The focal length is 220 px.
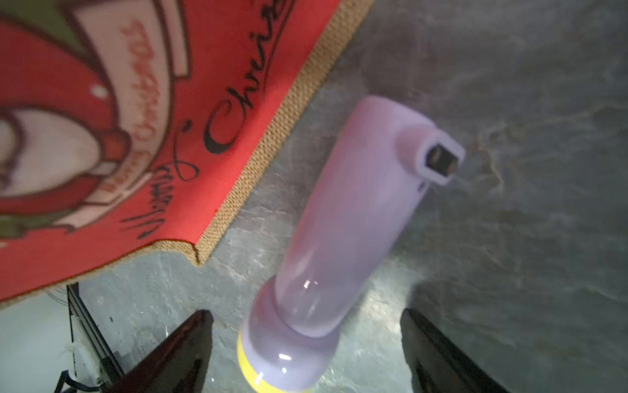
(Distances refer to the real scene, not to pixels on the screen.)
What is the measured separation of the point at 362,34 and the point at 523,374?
14.1 cm

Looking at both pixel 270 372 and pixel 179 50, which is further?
pixel 270 372

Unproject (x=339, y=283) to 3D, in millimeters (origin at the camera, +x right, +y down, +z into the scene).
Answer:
(12, 31, 83)

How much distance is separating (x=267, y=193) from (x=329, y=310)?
0.076 m

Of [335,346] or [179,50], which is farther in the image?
[335,346]

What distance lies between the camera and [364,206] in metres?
0.072

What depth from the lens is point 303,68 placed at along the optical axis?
0.354 feet

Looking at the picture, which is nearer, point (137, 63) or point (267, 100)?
point (137, 63)

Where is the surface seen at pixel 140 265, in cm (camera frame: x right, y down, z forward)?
(-19.9, 7.8, 26.1)

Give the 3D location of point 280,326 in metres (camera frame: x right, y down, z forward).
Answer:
(-0.011, 0.051, 0.091)

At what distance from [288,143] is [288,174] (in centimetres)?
1.7

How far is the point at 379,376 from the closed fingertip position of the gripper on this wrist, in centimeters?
5.4

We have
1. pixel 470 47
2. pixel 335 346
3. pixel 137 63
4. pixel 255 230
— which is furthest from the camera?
pixel 255 230

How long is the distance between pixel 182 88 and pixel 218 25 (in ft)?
0.071

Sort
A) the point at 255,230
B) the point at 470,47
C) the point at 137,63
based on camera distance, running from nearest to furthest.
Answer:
1. the point at 137,63
2. the point at 470,47
3. the point at 255,230

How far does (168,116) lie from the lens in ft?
0.244

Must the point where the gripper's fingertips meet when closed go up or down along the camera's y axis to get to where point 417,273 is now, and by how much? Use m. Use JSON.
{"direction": "up", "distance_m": 0.019}

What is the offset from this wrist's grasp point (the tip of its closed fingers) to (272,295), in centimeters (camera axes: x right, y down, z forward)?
(-1.6, -0.9, 0.2)

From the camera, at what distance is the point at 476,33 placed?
77mm

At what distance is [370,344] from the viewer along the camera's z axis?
0.370 feet

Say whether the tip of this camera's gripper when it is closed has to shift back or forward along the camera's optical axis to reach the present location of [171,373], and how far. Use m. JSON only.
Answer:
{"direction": "back", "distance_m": 0.027}

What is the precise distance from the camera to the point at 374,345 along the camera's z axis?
4.40 inches

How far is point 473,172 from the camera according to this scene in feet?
0.270

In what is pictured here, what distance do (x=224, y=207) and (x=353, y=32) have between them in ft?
0.408

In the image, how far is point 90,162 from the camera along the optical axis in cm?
6.4

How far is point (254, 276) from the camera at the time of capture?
15.5 centimetres

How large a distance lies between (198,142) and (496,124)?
0.383 ft
